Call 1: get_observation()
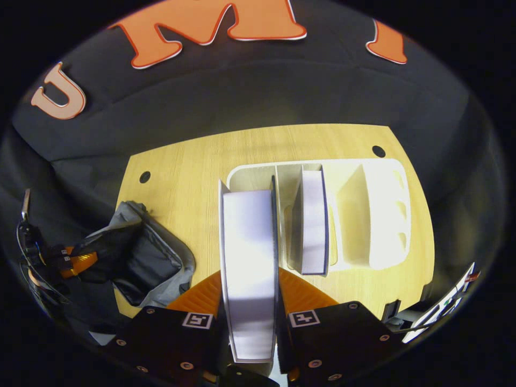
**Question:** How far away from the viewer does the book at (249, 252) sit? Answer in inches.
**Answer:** 4.3

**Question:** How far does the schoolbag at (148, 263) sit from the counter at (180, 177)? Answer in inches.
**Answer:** 12.5

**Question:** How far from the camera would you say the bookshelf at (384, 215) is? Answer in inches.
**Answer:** 10.0

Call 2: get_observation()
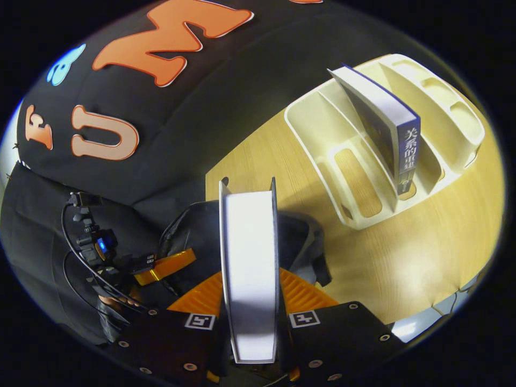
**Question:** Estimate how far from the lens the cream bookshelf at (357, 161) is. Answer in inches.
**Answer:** 13.6

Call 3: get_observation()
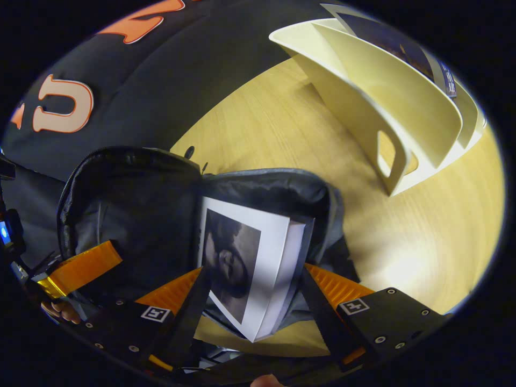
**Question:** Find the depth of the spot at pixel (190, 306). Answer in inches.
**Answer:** 3.0

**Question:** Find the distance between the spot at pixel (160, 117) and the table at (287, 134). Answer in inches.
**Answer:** 16.7

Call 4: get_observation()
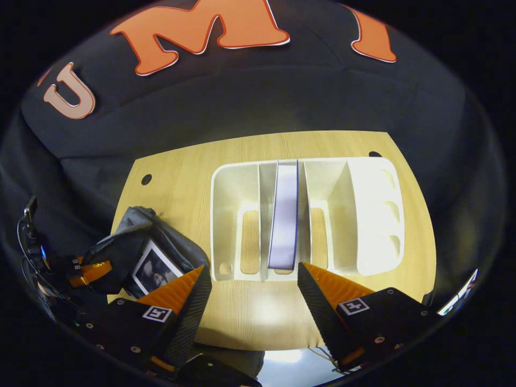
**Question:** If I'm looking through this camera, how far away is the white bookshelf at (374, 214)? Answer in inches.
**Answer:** 9.4

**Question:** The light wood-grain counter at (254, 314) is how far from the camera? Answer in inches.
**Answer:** 12.5

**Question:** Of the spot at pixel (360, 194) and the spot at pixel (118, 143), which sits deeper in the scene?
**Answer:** spot at pixel (118, 143)

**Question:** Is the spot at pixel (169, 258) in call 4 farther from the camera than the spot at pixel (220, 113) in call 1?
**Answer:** nope

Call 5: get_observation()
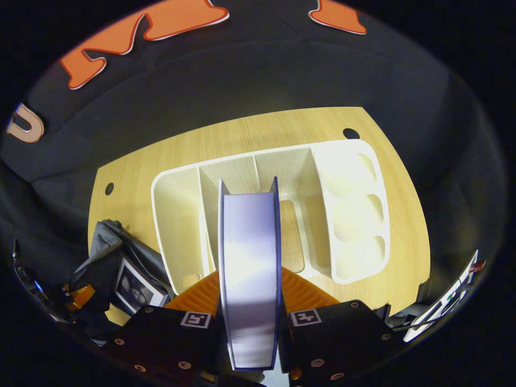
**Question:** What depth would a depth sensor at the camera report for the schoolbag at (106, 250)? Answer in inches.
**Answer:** 11.0

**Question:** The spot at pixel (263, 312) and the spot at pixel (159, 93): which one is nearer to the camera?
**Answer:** spot at pixel (263, 312)

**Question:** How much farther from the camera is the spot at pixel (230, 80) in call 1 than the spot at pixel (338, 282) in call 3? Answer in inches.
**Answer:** 8.9

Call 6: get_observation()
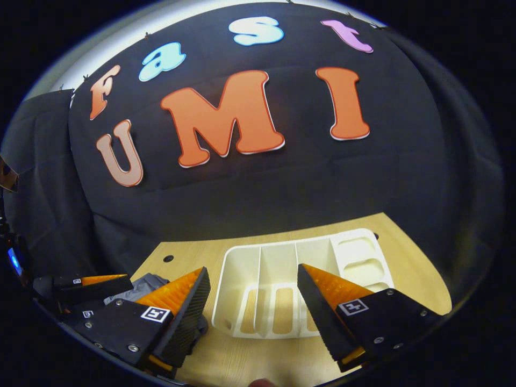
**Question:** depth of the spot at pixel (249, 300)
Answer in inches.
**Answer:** 15.2

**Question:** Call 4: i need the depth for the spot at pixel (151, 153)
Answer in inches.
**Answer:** 22.9

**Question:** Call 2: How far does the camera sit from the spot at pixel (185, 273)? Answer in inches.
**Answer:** 11.3

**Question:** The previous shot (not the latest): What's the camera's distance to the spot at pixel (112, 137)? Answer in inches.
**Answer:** 13.7

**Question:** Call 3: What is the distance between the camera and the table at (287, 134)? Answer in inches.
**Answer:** 11.3

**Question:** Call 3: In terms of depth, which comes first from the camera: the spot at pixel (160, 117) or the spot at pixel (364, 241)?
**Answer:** spot at pixel (364, 241)

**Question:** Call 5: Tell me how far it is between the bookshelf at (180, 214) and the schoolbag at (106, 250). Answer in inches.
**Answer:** 9.8

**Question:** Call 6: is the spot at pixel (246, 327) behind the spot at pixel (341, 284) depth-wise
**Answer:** yep

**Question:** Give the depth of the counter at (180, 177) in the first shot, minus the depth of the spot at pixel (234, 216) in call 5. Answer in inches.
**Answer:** 15.4

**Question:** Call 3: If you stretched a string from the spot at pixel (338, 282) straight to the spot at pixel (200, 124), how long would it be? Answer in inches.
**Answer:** 22.4

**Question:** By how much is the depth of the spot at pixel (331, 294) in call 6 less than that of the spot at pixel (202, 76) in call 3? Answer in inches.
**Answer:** 10.4

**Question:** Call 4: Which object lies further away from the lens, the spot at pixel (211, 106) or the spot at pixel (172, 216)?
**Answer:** spot at pixel (172, 216)

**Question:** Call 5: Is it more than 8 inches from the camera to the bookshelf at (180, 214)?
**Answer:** yep

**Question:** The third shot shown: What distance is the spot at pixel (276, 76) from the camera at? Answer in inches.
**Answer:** 13.9

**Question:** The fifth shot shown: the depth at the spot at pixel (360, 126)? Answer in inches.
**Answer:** 17.4

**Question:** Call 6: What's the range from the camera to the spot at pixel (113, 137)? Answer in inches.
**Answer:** 19.6

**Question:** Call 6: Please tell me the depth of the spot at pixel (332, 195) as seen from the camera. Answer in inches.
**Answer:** 21.1

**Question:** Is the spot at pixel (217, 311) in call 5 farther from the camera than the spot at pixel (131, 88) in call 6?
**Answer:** nope

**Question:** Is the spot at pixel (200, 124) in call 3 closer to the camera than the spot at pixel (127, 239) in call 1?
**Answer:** nope

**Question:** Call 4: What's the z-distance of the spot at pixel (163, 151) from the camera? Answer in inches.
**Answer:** 23.3

